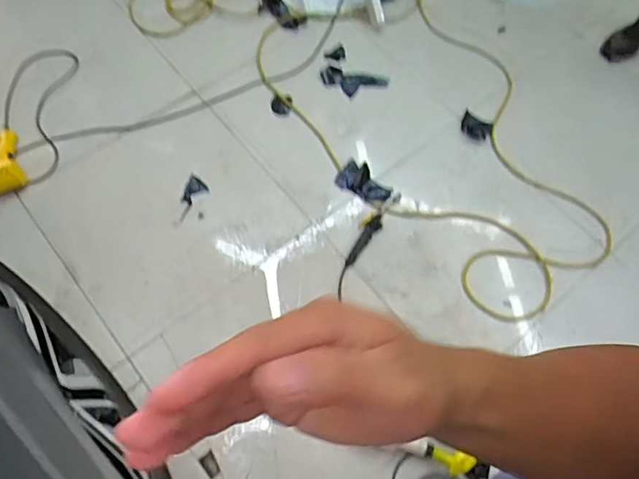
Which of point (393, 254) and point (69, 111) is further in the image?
point (69, 111)

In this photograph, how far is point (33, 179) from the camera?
1.55 meters

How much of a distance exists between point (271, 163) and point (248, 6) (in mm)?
668

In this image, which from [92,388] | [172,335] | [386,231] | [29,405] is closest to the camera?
[29,405]

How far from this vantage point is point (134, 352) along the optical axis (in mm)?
1345

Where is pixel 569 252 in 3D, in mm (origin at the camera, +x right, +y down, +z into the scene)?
(733, 39, 1513)

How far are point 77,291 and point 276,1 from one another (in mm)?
1217

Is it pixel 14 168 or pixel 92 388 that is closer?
pixel 92 388

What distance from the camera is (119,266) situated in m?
1.44

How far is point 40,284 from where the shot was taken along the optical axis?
144.2cm

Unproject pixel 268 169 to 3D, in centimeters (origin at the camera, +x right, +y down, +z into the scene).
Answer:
(-15.4, -21.3, 159.6)

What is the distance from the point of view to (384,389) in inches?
8.14

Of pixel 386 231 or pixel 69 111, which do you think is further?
pixel 69 111

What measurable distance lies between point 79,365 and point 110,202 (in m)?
0.53

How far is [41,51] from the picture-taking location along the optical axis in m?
1.78

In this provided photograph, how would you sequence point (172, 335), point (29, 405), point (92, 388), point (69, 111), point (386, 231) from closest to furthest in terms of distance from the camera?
1. point (29, 405)
2. point (92, 388)
3. point (172, 335)
4. point (386, 231)
5. point (69, 111)

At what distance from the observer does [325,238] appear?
4.923 ft

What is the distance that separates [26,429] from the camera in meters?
0.45

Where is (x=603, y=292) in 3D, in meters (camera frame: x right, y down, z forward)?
(0.830, 0.155, 1.504)

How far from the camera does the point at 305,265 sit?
4.816 ft

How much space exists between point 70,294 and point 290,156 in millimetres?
732

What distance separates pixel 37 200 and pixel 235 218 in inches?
22.14

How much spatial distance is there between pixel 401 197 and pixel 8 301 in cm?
103.9
